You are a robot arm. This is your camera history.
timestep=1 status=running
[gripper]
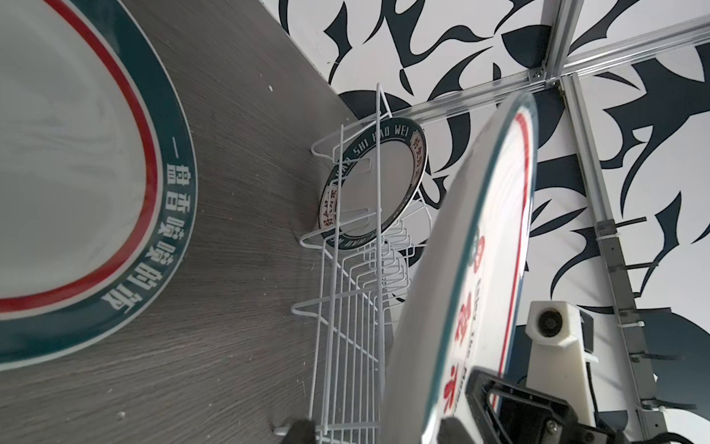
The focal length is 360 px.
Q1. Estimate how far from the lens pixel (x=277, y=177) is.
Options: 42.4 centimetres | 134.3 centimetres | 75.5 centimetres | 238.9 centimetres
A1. 42.4 centimetres

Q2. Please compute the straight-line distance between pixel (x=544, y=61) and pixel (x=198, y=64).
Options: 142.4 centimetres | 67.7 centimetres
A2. 67.7 centimetres

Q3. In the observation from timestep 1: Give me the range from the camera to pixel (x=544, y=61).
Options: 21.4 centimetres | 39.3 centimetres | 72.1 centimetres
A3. 72.1 centimetres

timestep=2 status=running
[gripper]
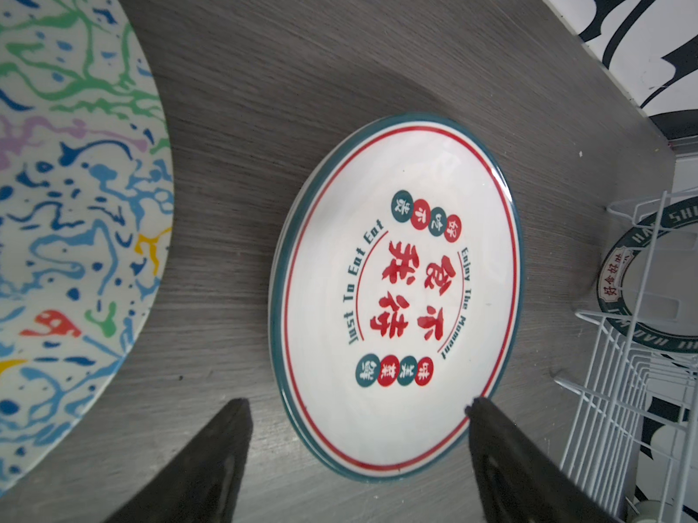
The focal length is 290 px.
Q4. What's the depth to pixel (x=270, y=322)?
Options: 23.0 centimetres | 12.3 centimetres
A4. 12.3 centimetres

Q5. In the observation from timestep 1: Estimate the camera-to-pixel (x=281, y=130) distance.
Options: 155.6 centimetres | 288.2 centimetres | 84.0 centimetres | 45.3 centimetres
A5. 45.3 centimetres

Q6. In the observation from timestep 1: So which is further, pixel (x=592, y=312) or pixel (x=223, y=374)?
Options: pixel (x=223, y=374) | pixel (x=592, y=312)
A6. pixel (x=592, y=312)

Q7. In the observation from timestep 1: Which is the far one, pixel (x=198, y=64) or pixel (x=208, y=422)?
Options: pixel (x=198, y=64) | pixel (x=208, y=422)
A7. pixel (x=198, y=64)

